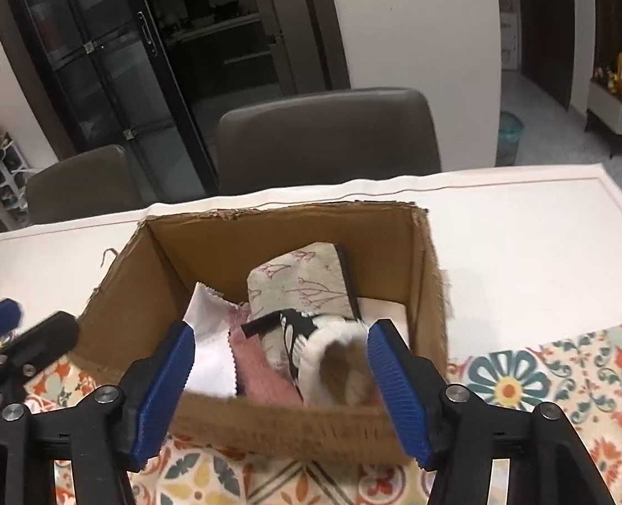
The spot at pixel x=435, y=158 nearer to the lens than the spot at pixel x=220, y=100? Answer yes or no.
yes
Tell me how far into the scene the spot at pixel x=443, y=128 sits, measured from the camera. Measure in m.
From the viewpoint of this photo, the spot at pixel x=443, y=128 is 1.25 meters away.
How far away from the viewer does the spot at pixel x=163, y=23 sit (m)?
Relative to the camera, the spot at pixel x=163, y=23 sits at a depth of 2.77 meters.
